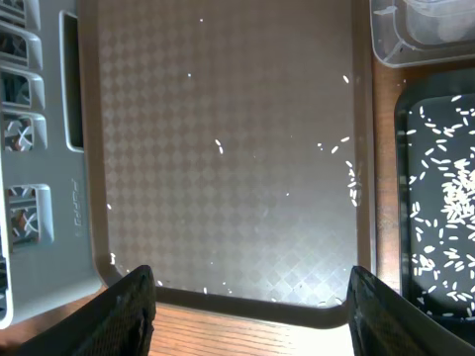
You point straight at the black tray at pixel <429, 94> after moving 13.4 cm right and 2.8 cm up.
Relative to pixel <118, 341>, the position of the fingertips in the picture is higher.
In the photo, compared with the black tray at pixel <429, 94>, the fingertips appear lower.
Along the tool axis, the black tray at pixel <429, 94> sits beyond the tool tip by 16.8 cm.
